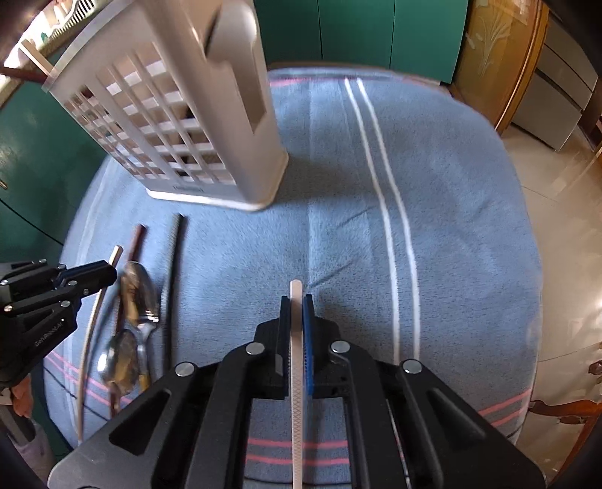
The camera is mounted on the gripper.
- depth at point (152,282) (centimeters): 15.8
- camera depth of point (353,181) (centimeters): 17.1
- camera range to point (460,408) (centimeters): 4.2
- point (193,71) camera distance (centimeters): 6.4
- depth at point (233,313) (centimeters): 14.3
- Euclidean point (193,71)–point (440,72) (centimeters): 167.2
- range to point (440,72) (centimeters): 95.4
